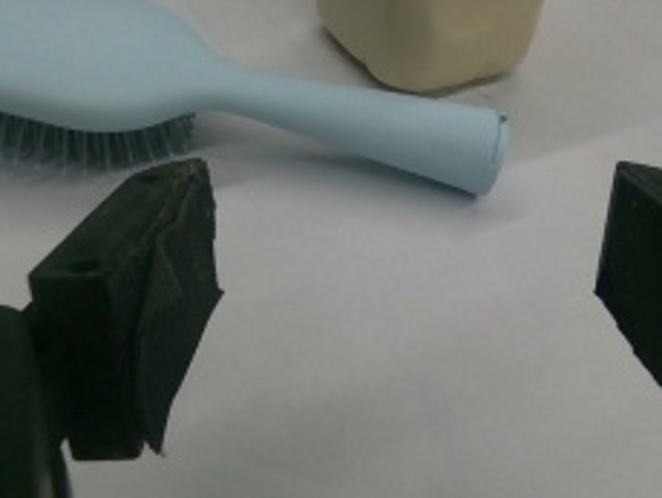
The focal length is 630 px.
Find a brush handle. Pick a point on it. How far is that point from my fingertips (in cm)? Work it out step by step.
Where the fingertips would meet: pixel (405, 218), depth ≈ 10.8 cm
Brush handle: pixel (433, 136), depth ≈ 21.1 cm
Ahead = object depth - fingertip depth = 21.1 - 10.8 = 10.3 cm
Right of the fingertips ≈ 1.4 cm
Down from the fingertips ≈ -3.2 cm
Straight-line distance = sqrt(ahead^2 + right^2 + down^2) = sqrt(10.3^2 + 1.4^2 + (-3.2)^2) = 10.9 cm
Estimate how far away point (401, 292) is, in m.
0.197
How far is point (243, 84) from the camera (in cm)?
20.8
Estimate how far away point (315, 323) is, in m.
0.185
